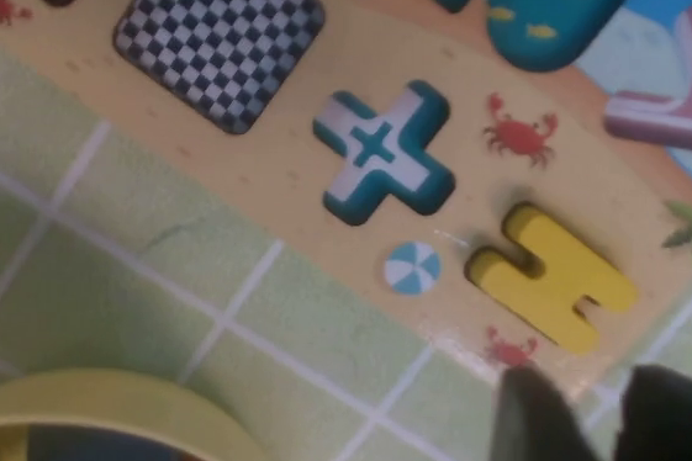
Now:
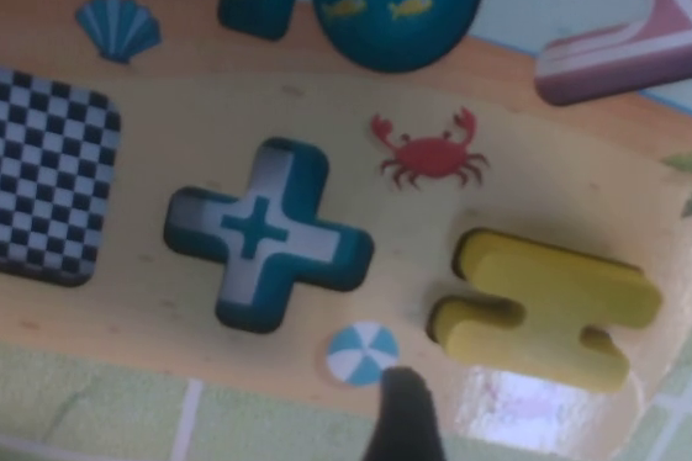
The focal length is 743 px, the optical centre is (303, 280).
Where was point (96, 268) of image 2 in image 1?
[252, 127]
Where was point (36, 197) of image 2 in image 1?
[229, 58]
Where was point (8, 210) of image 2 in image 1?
[203, 59]
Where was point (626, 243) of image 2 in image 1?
[620, 252]
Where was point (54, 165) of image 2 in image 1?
[254, 40]
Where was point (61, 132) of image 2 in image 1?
[270, 18]
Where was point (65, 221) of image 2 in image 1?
[241, 84]
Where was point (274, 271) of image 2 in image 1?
[371, 183]
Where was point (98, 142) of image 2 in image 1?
[292, 36]
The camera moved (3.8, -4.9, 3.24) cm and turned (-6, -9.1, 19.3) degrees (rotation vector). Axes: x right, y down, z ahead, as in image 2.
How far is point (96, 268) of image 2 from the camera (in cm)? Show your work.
In image 1: (252, 127)
Lens distortion: small
Corrected for the turn = (252, 127) rotated by (6, 9.1, -19.3) degrees = (306, 52)
Shift in y = 52 - 268 = -216 px
Pixels from centre = 52 - 280 = -228 px
Depth = (focal length * move down - pixels from centre * move ahead) / shift = (743 * (-4.9) - (-228) * 3.24) / (-216) = (-3640.7 - (-738.72)) / (-216) = -2901.98 / (-216) = 13.4 cm
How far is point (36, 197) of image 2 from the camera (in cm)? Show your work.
In image 1: (229, 58)
Lens distortion: small
Corrected for the turn = (229, 58) rotated by (6, 9.1, -19.3) degrees = (260, -7)
Shift in x = 260 - 36 = 224 px
Pixels from centre = 260 - 303 = -43 px
Depth = (focal length * move right - pixels from centre * move ahead) / shift = (743 * 3.8 - (-43) * 3.24) / 224 = (2823.4 - (-139.32)) / 224 = 2962.72 / 224 = 13.2 cm
